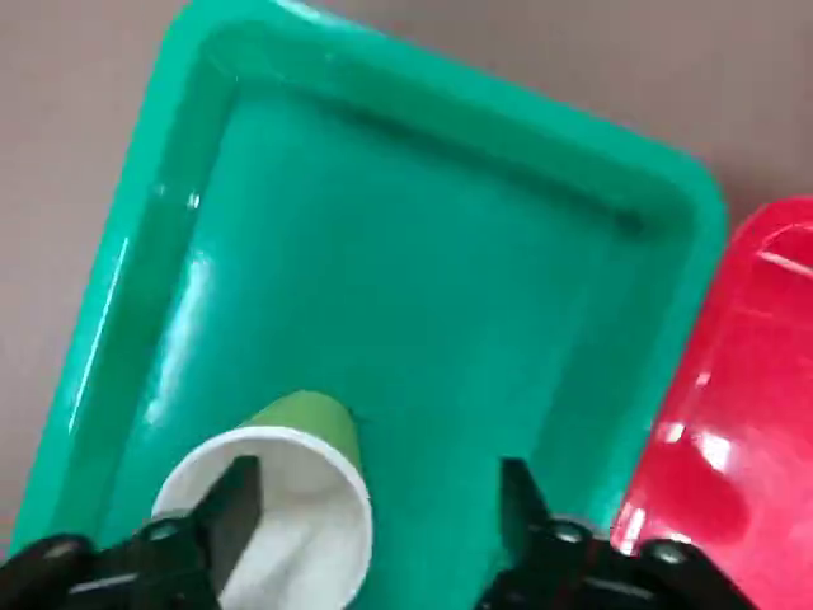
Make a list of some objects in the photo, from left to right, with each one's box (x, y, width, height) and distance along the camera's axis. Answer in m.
green plastic tray: [14, 0, 711, 610], 0.253 m
green paper cup: [152, 391, 220, 219], 0.177 m
red plastic tray: [612, 197, 201, 413], 0.271 m

